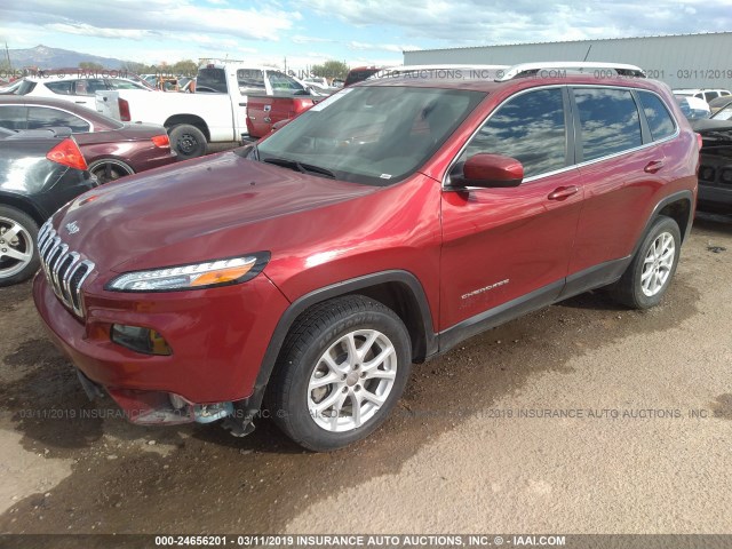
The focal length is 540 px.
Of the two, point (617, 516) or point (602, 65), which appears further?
point (602, 65)

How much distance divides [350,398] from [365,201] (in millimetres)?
965

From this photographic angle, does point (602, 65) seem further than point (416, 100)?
Yes

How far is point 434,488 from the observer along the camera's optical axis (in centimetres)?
243

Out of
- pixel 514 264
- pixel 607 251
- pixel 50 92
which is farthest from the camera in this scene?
pixel 50 92

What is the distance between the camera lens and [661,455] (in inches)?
105

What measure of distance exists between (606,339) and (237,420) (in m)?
2.73

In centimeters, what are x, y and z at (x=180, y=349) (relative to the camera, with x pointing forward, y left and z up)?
(209, 72, -29)

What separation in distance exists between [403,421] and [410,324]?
0.55 metres

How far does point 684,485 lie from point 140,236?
2.67m

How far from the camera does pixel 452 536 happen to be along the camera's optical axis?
218 centimetres

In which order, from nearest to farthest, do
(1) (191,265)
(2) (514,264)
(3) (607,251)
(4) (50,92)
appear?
(1) (191,265) < (2) (514,264) < (3) (607,251) < (4) (50,92)

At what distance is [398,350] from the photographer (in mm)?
2666

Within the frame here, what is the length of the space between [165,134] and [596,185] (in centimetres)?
568

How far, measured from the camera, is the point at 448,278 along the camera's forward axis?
2.72 metres

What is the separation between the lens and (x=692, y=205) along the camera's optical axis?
14.2ft

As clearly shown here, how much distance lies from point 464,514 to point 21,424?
228 cm

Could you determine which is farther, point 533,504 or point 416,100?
point 416,100

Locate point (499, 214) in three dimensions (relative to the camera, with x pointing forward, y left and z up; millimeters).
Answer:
(2846, -703, 317)

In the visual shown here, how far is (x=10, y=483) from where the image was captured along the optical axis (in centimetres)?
241

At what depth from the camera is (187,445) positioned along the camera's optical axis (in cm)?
269

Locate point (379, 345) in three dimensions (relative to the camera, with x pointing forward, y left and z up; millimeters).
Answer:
(2645, -64, -350)

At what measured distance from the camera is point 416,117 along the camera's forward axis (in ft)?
9.89
